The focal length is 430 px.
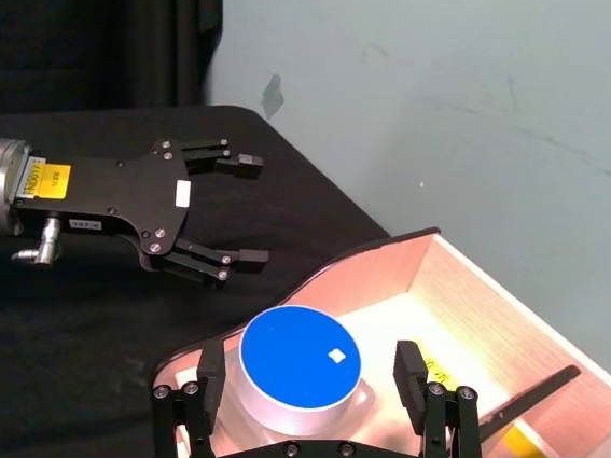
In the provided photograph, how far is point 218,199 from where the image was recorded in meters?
0.51

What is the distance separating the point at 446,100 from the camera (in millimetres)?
417

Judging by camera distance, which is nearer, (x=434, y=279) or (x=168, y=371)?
(x=168, y=371)

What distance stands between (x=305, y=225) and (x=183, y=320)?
0.640ft

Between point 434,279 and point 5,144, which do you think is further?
point 434,279

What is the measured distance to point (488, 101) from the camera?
14.99 inches

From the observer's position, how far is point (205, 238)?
0.44 m

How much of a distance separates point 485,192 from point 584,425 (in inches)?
8.98

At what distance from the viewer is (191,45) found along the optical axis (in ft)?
2.61

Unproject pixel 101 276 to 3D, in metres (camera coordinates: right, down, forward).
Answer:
(-0.183, 0.043, 0.374)

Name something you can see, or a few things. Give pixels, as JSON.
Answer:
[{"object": "blue lid", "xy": [299, 361]}]

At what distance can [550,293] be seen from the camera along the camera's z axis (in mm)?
369

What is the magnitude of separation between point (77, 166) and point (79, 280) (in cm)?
15.5

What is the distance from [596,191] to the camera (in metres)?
0.32

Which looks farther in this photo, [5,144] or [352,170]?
[352,170]

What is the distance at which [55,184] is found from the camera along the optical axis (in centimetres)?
24.0

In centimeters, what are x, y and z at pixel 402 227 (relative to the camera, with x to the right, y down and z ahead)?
(11.3, -0.1, 50.2)

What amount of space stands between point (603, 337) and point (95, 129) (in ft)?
2.06
